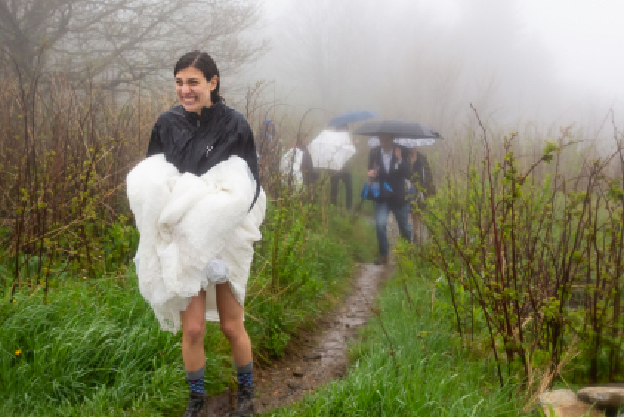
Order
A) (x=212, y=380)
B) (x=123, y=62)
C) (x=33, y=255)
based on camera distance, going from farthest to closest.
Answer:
(x=123, y=62) > (x=33, y=255) > (x=212, y=380)

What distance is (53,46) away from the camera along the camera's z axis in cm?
1065

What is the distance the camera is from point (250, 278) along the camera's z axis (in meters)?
4.86

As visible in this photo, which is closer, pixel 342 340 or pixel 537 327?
pixel 537 327

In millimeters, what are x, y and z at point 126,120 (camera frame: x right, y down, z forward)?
(-1917, -908, 5900)

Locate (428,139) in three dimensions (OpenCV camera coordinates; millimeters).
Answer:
(1577, -940, 8252)

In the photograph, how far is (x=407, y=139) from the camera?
8.11 m

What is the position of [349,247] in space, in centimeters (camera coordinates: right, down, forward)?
(51, 54, 811)

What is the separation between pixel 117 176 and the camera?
5.31 meters

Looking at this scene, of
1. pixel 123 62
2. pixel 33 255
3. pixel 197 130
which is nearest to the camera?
pixel 197 130

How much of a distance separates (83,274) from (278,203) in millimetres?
2114

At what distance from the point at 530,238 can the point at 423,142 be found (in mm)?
5038

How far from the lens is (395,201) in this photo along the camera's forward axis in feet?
26.0

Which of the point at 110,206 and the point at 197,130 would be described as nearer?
the point at 197,130

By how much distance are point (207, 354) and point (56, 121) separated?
214cm

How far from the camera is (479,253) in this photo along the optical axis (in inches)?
140

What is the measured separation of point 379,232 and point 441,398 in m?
4.98

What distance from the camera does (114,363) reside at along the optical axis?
3.25m

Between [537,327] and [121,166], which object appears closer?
[537,327]

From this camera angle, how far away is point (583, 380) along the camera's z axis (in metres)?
3.08

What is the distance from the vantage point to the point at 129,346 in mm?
3313

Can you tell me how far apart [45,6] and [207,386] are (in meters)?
9.38

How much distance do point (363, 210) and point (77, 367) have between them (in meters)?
8.49
